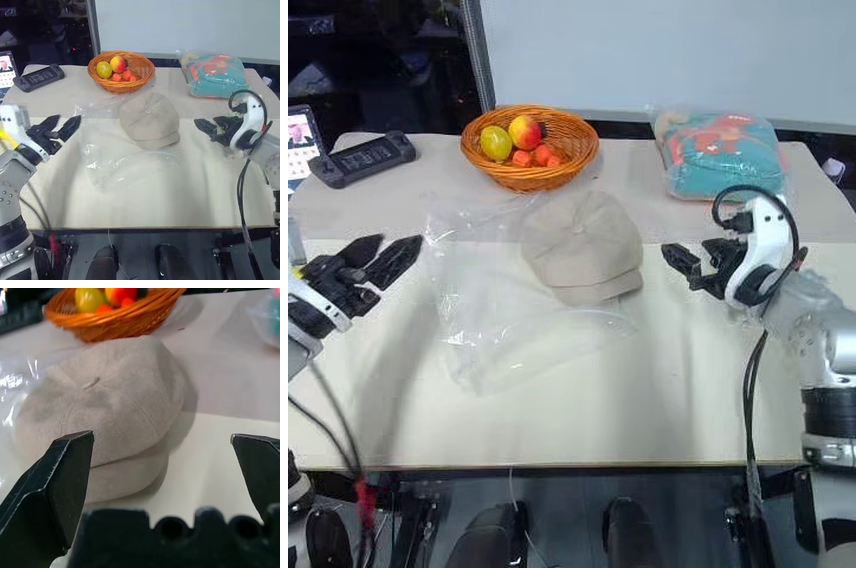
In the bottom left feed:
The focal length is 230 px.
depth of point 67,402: 20 centimeters
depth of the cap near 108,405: 18 centimeters
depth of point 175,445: 23 centimeters
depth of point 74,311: 45 centimeters
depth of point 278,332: 25 centimeters
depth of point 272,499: 7 centimeters
